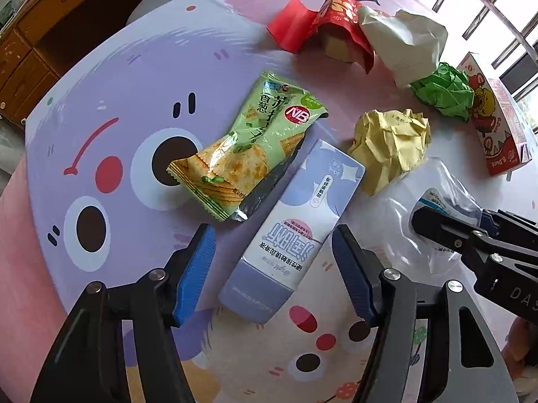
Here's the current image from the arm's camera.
> Which lies at the greater depth: the green packet at (x=278, y=110) or the purple-and-white carton at (x=278, y=256)?
green packet
> Next: the green snack wrapper at (x=445, y=90) or the red packet at (x=295, y=24), which is closer to the camera?
green snack wrapper
> Can you estimate how wide the purple-and-white carton at (x=278, y=256) actually is? (in cm)
3.6
